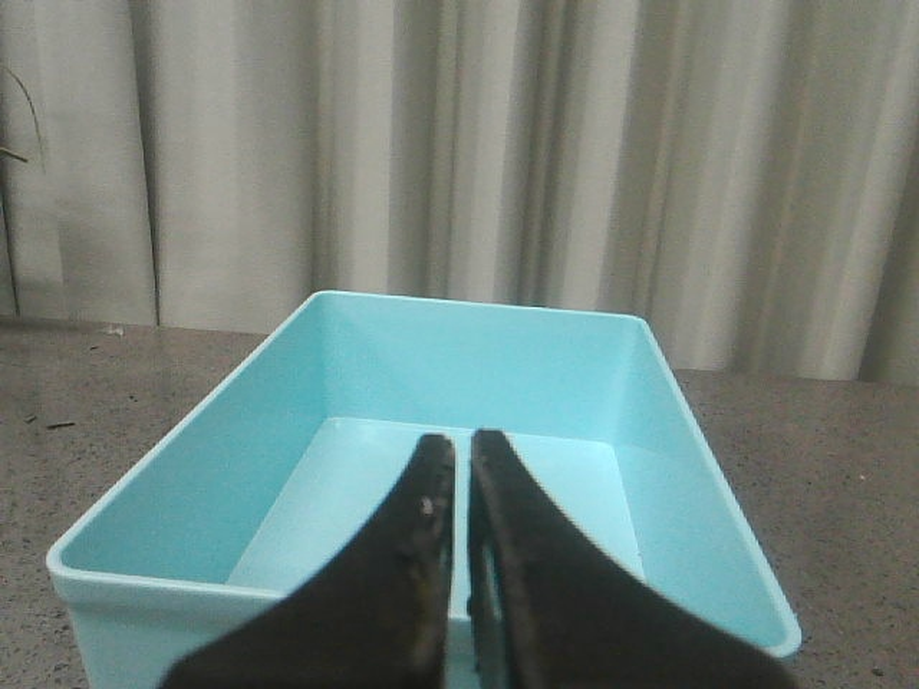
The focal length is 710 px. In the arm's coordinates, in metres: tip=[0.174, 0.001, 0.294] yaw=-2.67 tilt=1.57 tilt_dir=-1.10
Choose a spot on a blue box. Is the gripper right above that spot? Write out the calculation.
Blue box: pixel (244, 501)
Spot straight below the gripper: below the picture
Gap right in the picture ~ -0.092 m
Gap up in the picture ~ 0.227 m
Picture right, in the arm's axes = (cos(yaw), sin(yaw)) = (cos(-2.67), sin(-2.67)) = (-0.891, -0.454)
Picture up, in the arm's axes = (-sin(yaw), cos(yaw)) = (0.454, -0.891)
Move = gap right * picture right + gap up * picture up = -0.092 * (-0.891, -0.454) + 0.227 * (0.454, -0.891) = (0.185, -0.160) m
Goal = tip + move = (0.174, 0.001) + (0.185, -0.160) = (0.359, -0.159) m
Distance to move = sqrt(0.185**2 + (-0.160)**2) = 0.245 m
Lined up (within 0.02 m)? 0.245 >= 0.02, so no
